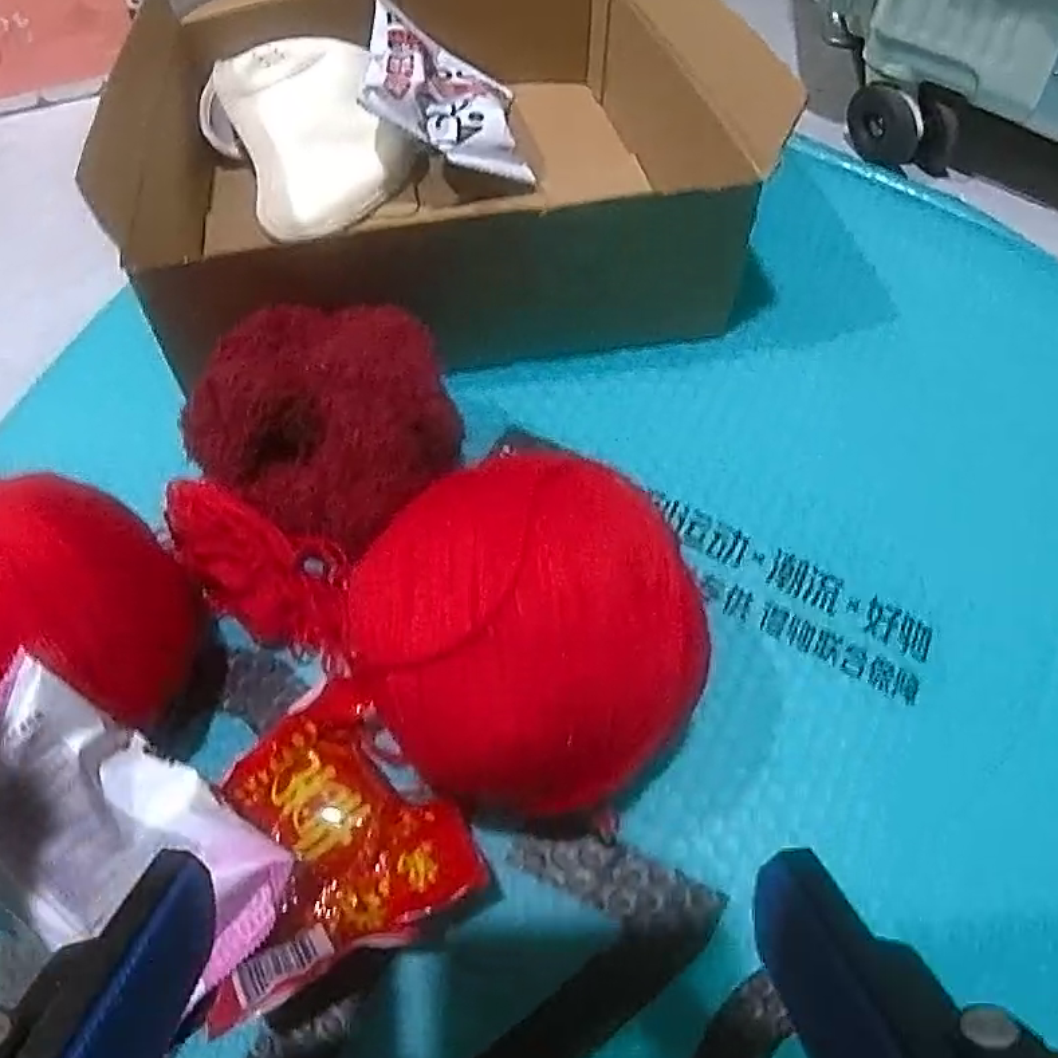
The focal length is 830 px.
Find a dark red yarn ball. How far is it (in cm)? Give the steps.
Pixel: (318, 420)
Edge pixels: (266, 514), (400, 309)
Apparent size = √((400 − 266)² + (514 − 309)²) = 245 px
Actual size ≈ 8.2 cm
Distance = focal length × actual size / apparent size = 830 × 8.2 / 245 = 27.8 cm
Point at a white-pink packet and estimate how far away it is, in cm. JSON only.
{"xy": [90, 822], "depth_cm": 20.3}
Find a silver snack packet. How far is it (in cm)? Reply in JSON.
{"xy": [445, 98], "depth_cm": 34.9}
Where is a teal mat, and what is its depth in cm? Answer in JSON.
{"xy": [962, 460], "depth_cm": 30.6}
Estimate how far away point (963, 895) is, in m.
0.239
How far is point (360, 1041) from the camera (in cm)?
23.2
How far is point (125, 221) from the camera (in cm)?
24.9
